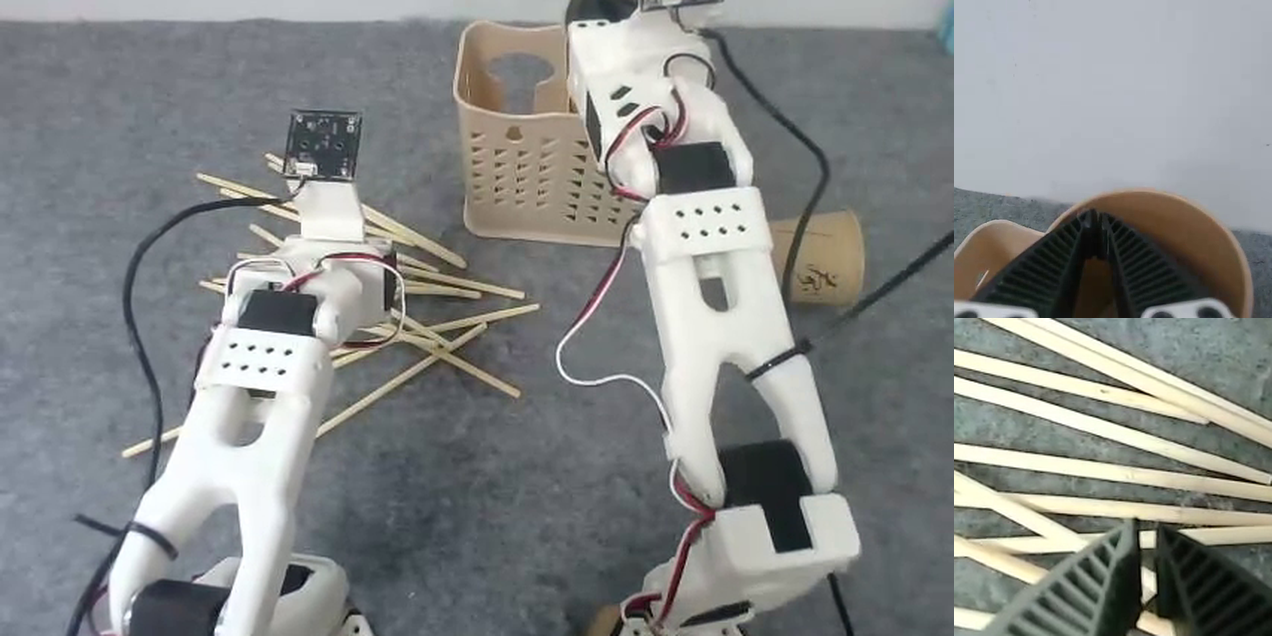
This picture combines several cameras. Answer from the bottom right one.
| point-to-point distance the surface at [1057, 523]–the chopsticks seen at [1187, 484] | 5cm |
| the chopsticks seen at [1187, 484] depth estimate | 21cm |
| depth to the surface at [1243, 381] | 22cm |
